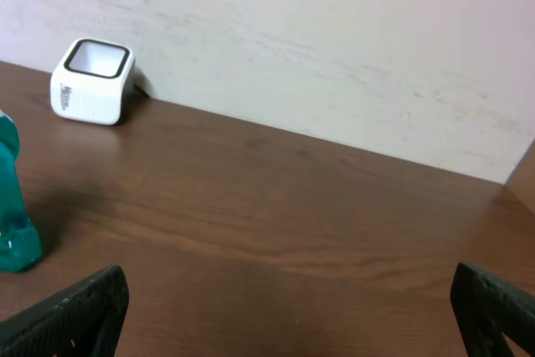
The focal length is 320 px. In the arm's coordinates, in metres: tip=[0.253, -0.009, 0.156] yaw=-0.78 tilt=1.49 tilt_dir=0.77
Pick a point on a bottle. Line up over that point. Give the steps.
Bottle: at (5, 238)
Where the gripper would land: below the picture
Offset right in the picture ≈ -0.175 m
Offset up in the picture ≈ 0.107 m
Picture right, in the arm's axes = (cos(yaw), sin(yaw)) = (cos(-0.78), sin(-0.78)) = (0.711, -0.703)
Picture up, in the arm's axes = (-sin(yaw), cos(yaw)) = (0.703, 0.711)
Move = offset right × picture right + offset up × picture up = -0.175 × (0.711, -0.703) + 0.107 × (0.703, 0.711) = (-0.049, 0.199) m
Target = tip + move = (0.253, -0.009) + (-0.049, 0.199) = (0.204, 0.190) m
Distance to move = √((-0.049)² + 0.199²) = 0.205 m
Lined up before the move (within 0.02 m)? 0.205 ≥ 0.02, so no
